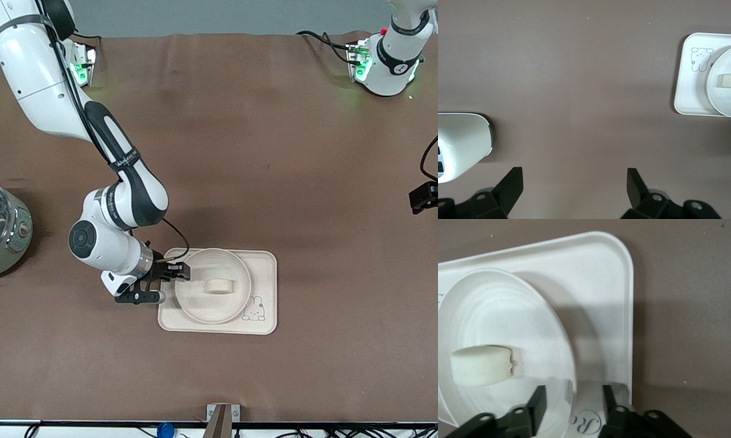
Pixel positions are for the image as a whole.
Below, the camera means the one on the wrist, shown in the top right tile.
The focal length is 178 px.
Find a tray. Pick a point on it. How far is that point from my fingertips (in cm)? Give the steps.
Where the fingertips would meet: at (574, 178), depth ≈ 16.4 cm
Tray: at (694, 86), depth ≈ 49.6 cm
Forward = object depth − fingertip depth = 49.6 − 16.4 = 33.2 cm
Right of the fingertips ≈ 31.6 cm
Down from the fingertips ≈ -13.2 cm
Total distance = √(forward² + right² + down²) = √(33.2² + 31.6² + (-13.2)²) = 47.7 cm
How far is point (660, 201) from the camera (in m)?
0.101
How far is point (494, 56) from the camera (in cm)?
48.1
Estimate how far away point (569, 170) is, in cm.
55.3
